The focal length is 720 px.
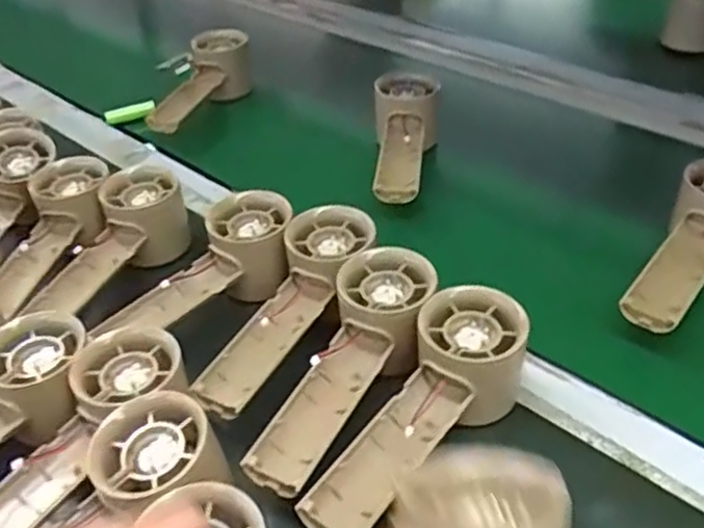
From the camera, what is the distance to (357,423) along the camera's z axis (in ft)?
1.200

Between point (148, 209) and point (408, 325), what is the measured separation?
0.714 ft

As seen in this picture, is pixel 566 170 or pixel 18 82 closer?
pixel 18 82

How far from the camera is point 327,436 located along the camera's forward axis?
14.43 inches

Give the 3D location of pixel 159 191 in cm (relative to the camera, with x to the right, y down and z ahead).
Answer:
(-14.0, -5.3, 51.4)

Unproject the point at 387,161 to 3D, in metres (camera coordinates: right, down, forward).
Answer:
(0.030, -0.086, 0.604)

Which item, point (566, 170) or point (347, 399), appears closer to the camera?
point (347, 399)

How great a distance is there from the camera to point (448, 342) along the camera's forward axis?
15.31 inches

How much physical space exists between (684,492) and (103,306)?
35.0 cm

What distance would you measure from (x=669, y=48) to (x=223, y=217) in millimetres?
543

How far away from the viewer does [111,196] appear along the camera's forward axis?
0.509 metres

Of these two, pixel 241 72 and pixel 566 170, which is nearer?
pixel 241 72

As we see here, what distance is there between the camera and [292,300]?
0.441 m

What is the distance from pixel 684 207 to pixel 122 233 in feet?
1.288

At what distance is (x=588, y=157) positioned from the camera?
3.890 ft

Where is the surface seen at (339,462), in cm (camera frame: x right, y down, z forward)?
(-0.6, 9.7, 35.0)

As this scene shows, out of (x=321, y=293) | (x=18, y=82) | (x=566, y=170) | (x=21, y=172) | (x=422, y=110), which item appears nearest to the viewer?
(x=321, y=293)

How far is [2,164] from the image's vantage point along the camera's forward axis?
1.795 feet

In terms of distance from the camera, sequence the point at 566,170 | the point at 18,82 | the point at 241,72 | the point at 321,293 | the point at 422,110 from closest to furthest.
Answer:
the point at 321,293
the point at 422,110
the point at 241,72
the point at 18,82
the point at 566,170

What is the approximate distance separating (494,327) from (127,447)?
199 mm

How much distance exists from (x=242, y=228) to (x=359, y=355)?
0.130 metres

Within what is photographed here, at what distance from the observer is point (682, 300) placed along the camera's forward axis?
0.445 m

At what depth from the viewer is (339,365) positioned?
40.1cm
